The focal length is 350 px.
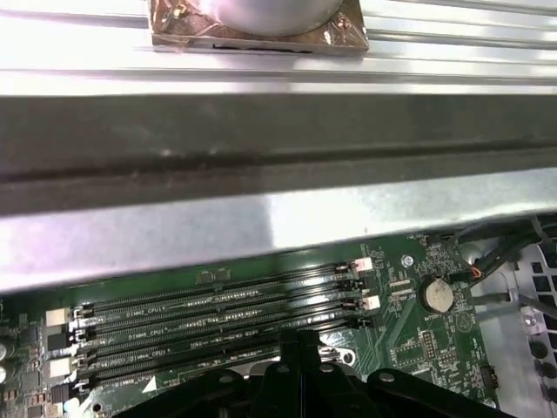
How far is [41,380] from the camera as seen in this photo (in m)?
0.152

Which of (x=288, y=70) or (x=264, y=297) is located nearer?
(x=264, y=297)

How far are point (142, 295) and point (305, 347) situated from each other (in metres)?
0.085

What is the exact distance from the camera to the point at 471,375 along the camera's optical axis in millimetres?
211

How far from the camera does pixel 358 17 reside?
263 mm

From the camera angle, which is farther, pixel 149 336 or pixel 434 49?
pixel 434 49

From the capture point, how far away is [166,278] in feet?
0.569

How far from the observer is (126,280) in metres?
0.168

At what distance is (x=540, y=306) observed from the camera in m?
0.239

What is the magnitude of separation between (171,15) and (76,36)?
0.060 metres

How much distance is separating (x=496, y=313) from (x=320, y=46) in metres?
0.230

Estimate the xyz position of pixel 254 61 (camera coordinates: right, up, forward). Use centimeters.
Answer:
(-1.5, 10.7, 24.2)

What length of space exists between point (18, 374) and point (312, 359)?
0.427ft

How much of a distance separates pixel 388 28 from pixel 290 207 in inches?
12.05

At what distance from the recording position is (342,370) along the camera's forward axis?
11.0cm

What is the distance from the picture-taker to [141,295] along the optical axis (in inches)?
6.62

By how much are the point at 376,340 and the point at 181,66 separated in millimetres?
210

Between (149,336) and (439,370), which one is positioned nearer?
(149,336)

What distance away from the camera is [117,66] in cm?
21.4

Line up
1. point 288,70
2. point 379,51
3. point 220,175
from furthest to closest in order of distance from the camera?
point 379,51, point 288,70, point 220,175

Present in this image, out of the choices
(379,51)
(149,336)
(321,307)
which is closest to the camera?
(149,336)

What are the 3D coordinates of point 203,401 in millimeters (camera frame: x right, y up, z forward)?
(-20, -51, 93)

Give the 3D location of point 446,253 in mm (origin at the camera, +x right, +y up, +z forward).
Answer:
(111, -27, 225)
